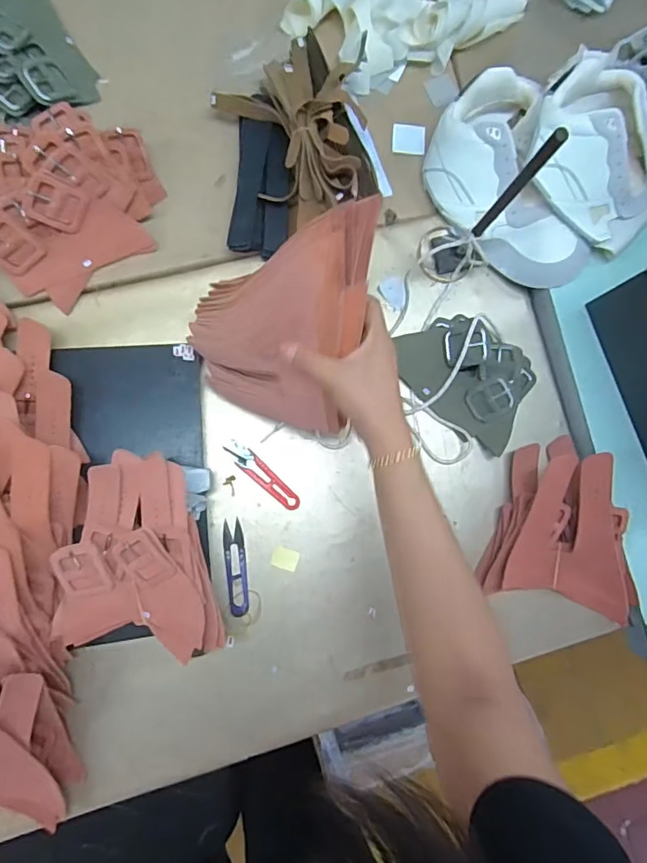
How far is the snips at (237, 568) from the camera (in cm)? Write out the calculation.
Opposite edges: (235, 520), (244, 617)
True size ~ 10.5 cm
Size in pixels = sqrt((244 - 235)**2 + (617 - 520)**2) = 97 px
Focal length ~ 500 px
Distance = focal length * true size / size in pixels = 500 * 10.5 / 97 = 54.1 cm
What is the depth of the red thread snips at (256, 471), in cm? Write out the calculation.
Opposite edges: (228, 443), (298, 508)
True size ~ 10.6 cm
Size in pixels = sqrt((298 - 228)**2 + (508 - 443)**2) = 96 px
Distance = focal length * true size / size in pixels = 500 * 10.6 / 96 = 55.2 cm
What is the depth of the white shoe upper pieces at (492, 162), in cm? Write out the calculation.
Opposite edges: (485, 70), (552, 288)
True size ~ 26.2 cm
Size in pixels = sqrt((552 - 485)**2 + (288 - 70)**2) = 228 px
Distance = focal length * true size / size in pixels = 500 * 26.2 / 228 = 57.5 cm
